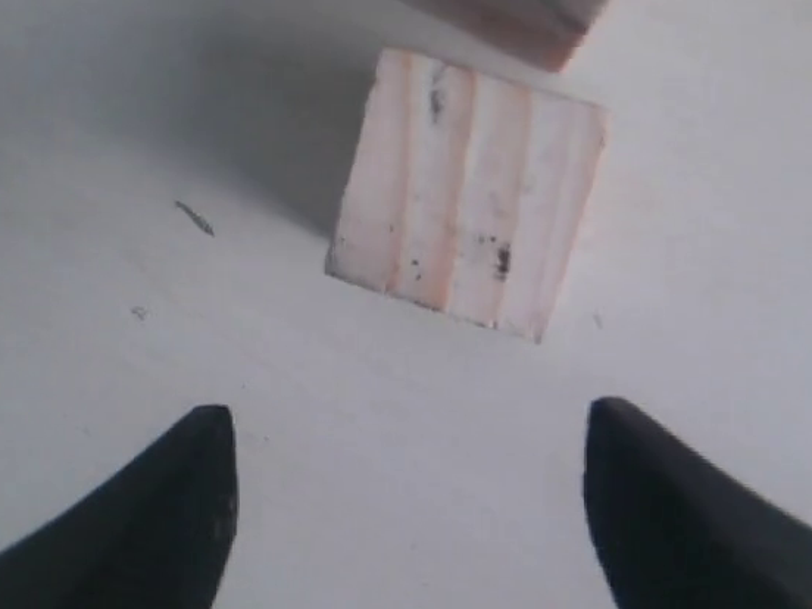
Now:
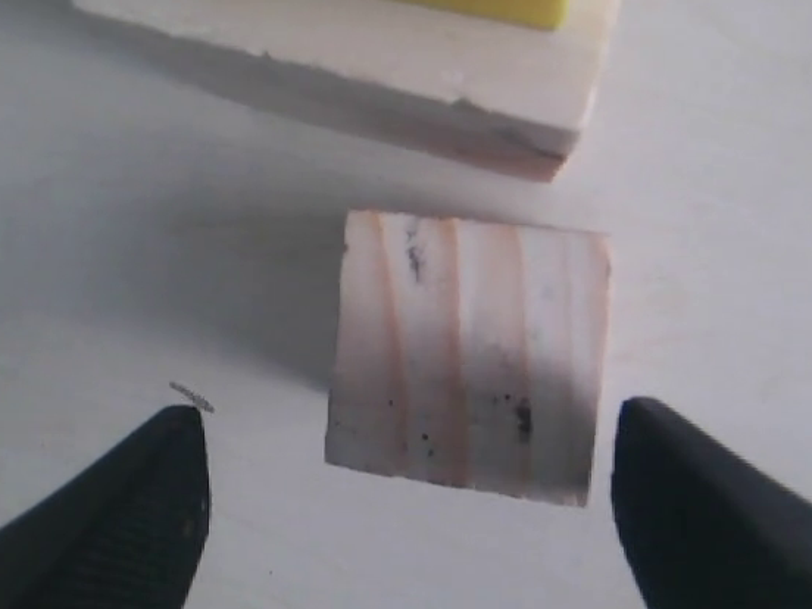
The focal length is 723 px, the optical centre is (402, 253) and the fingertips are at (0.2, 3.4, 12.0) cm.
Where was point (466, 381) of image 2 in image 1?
[460, 219]
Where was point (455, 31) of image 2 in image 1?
out of view
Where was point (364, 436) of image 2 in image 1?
[363, 254]
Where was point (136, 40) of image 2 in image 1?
out of view
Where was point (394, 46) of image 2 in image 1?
out of view
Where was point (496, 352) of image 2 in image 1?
[491, 198]
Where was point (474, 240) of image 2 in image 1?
[491, 93]
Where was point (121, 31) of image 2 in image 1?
out of view
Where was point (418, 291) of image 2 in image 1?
[433, 132]
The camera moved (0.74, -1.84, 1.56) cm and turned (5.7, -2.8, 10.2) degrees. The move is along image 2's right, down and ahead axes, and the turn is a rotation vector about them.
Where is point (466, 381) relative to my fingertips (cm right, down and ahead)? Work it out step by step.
Match in image 1: (460, 219)
Lens distortion: small
Corrected for the turn = (460, 219) rotated by (-5.7, 2.8, -10.2) degrees = (495, 278)
Disparity in y = 278 - 381 = -103 px
Pixels from centre = 278 - 253 = 25 px
Depth = (focal length * move down - pixels from centre * move ahead) / disparity = (723 * (-1.84) - 25 * 1.56) / (-103) = (-1330.32 - 39) / (-103) = -1369.32 / (-103) = 13.3 cm
Right of the camera = (x - centre x) * depth / focal length = (466 - 402) * 13.3 / 723 = 1.2 cm
Down from the camera = (y - centre y) * depth / focal length = (381 - 253) * 13.3 / 723 = 2.4 cm
Offset = (right, down, depth) - fingertips = (1.2, 2.4, 13.3) - (0.2, 3.4, 12.0) = (1.0, -1.0, 1.3) cm
Between the fingers? no
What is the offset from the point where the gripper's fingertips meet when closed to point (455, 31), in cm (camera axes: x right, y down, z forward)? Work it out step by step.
Match in image 1: out of view, so can't triangulate
Depth ~ 10.2 cm
Right of the camera = (x - centre x) * depth / focal length = (455 - 402) * 10.2 / 723 = 0.7 cm
Down from the camera = (y - centre y) * depth / focal length = (31 - 253) * 10.2 / 723 = -3.1 cm
Offset = (right, down, depth) - fingertips = (0.7, -3.1, 10.2) - (0.2, 3.4, 12.0) = (0.5, -6.5, -1.8) cm
Between the fingers? no
